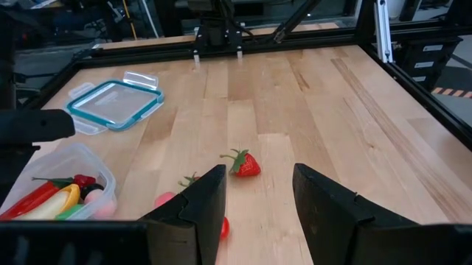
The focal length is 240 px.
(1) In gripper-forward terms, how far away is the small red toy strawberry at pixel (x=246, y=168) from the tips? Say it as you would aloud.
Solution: One hundred seventy-three millimetres
